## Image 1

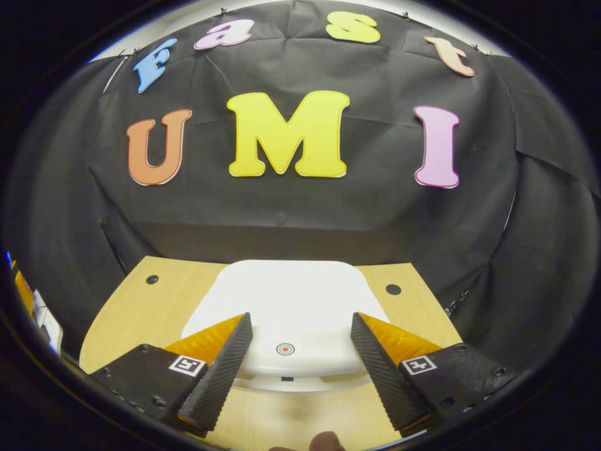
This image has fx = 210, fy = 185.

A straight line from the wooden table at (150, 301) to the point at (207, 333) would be 59.6 cm long.
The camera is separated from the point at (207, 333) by 10.3 cm.
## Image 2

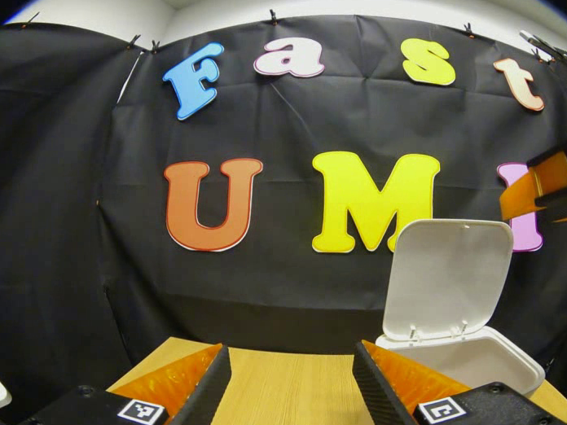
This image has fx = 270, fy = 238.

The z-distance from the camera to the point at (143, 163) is 72.5 cm.
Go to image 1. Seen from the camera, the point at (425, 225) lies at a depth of 60.0 cm.
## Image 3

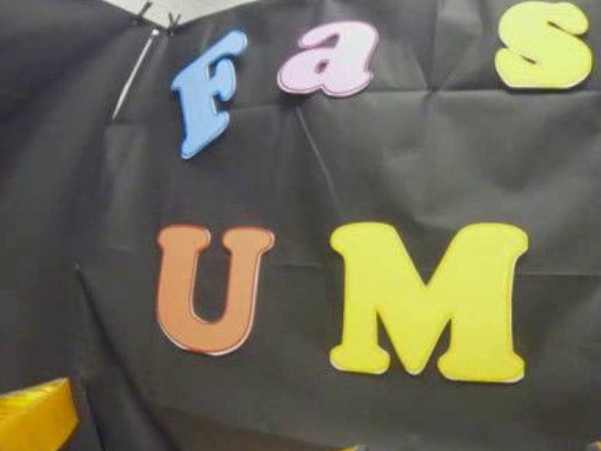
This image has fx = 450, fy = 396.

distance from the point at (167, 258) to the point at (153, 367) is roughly 28.0 cm
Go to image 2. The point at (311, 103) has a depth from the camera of 65.8 cm.
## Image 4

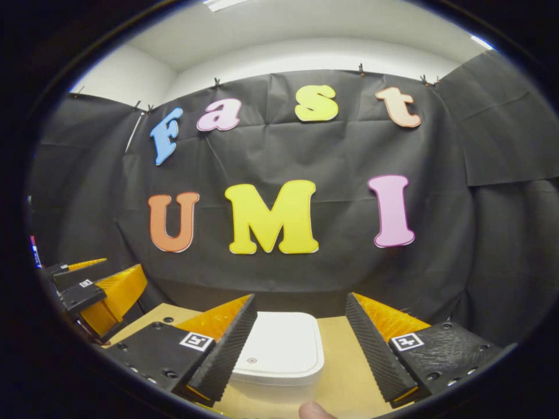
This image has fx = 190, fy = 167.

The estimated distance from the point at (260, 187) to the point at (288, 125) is 32.3 cm.
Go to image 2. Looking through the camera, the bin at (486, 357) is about 24.4 cm away.
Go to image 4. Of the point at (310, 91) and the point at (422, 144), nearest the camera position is the point at (422, 144).
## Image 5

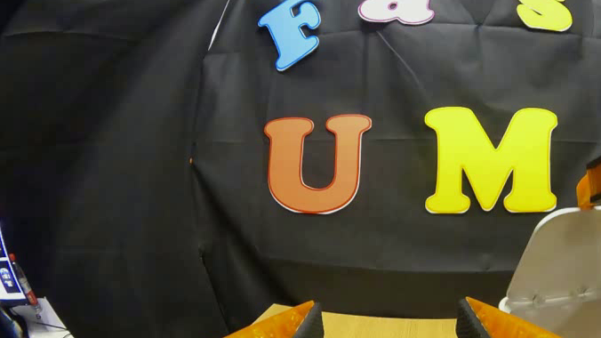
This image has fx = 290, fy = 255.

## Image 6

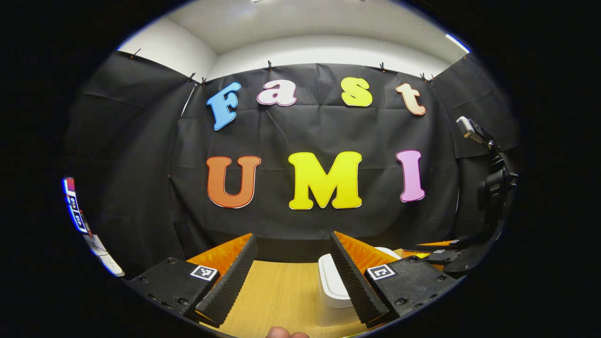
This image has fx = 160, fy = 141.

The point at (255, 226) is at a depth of 64.2 cm.
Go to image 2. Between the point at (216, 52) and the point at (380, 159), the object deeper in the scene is the point at (216, 52).
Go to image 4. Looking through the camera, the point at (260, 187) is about 70.8 cm away.
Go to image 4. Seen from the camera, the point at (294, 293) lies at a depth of 64.0 cm.
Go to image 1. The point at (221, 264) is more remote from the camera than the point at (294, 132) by 20.3 cm.
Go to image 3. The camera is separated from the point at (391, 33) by 89.5 cm.
